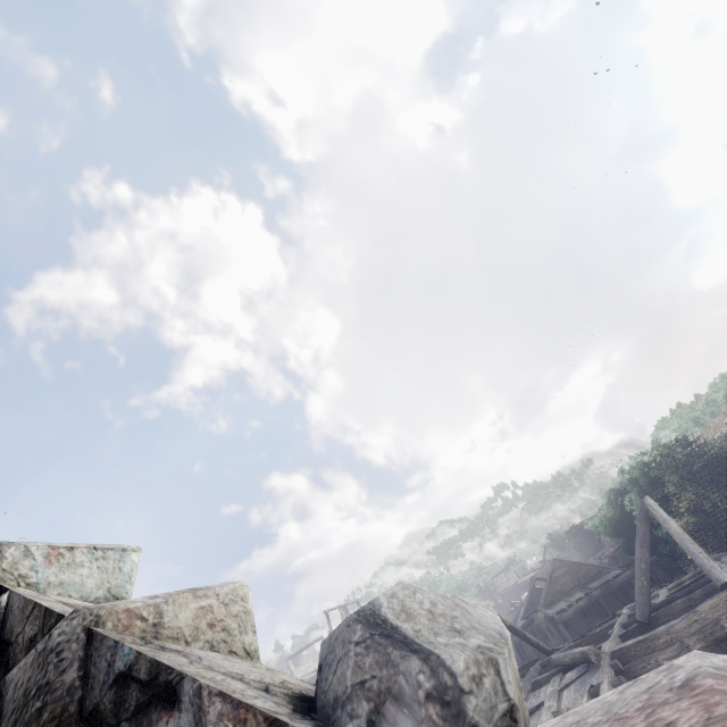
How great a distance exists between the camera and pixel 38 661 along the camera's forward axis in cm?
134

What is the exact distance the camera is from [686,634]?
10930 mm

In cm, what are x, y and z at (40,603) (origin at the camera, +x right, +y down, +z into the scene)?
(-145, 108, 163)

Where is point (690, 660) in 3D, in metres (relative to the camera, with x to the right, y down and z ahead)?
(0.84, 0.76, 0.93)

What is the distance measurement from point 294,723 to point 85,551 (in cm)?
249

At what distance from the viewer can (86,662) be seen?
125cm

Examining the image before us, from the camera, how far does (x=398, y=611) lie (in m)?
1.01

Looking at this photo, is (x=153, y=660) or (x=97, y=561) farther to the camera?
(x=97, y=561)

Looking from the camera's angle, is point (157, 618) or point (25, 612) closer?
point (157, 618)

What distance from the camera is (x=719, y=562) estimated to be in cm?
1631

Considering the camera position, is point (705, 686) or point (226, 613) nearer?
point (705, 686)

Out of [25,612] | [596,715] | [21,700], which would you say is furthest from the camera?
[25,612]

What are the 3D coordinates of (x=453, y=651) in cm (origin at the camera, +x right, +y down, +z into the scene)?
(21, 68, 86)

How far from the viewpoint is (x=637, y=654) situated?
452 inches

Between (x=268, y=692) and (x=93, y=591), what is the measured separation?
6.95 ft

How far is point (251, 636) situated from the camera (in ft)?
5.78

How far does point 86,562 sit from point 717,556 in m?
26.7

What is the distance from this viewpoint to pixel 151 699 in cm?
101

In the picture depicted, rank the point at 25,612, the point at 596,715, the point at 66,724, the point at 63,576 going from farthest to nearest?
the point at 63,576 → the point at 25,612 → the point at 66,724 → the point at 596,715

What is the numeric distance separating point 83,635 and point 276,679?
72 cm

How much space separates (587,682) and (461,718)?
15.3 metres

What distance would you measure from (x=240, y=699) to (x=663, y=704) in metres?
0.96

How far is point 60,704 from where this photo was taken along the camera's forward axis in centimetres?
118
